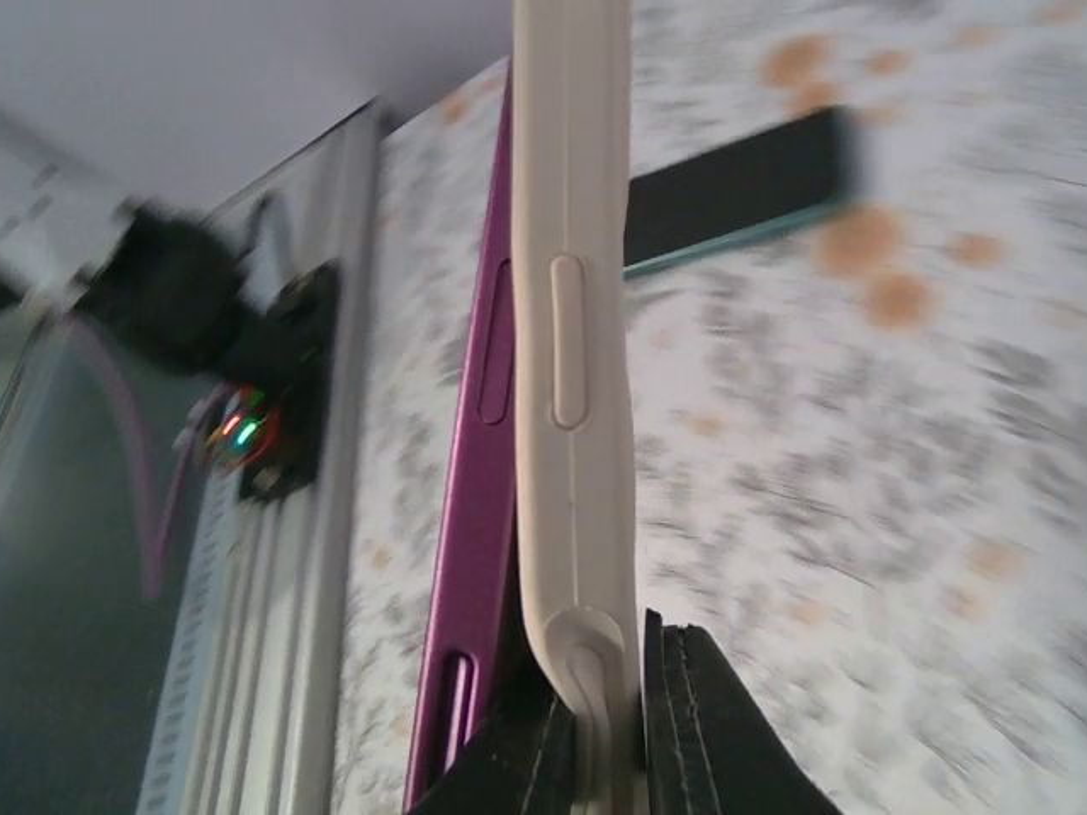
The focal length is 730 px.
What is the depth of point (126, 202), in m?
0.406
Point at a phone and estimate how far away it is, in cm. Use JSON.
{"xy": [748, 191], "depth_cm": 37.8}
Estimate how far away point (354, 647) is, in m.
0.389
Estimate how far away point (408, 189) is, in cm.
58.5
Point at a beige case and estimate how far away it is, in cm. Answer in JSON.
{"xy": [578, 517], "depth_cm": 7.4}
